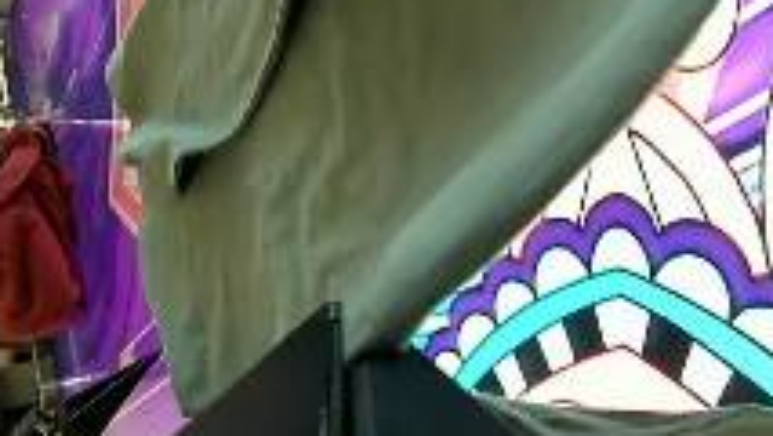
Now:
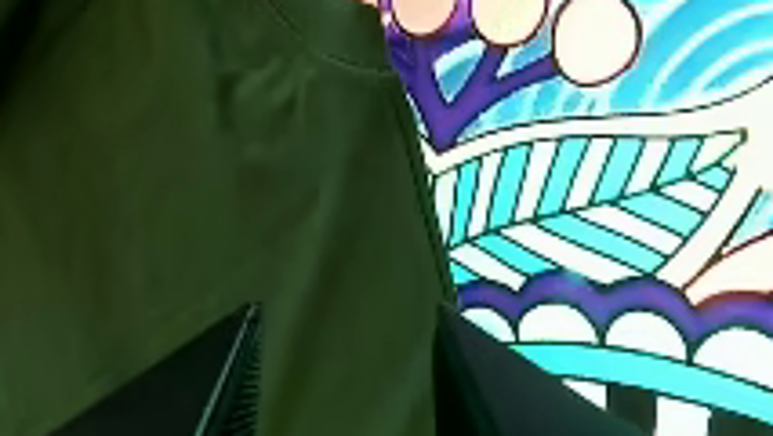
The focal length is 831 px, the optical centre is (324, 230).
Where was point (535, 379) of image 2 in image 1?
on the gripper
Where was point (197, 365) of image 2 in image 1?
on the gripper
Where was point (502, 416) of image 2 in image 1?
on the gripper
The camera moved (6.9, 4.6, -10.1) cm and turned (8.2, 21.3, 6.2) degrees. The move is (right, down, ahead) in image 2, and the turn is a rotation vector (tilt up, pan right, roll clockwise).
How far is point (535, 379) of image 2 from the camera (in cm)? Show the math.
Match in image 1: it moves with the camera, so can't triangulate
Depth ≈ 12.9 cm
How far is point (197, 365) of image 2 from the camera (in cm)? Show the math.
Match in image 1: it moves with the camera, so can't triangulate
Depth ≈ 13.2 cm
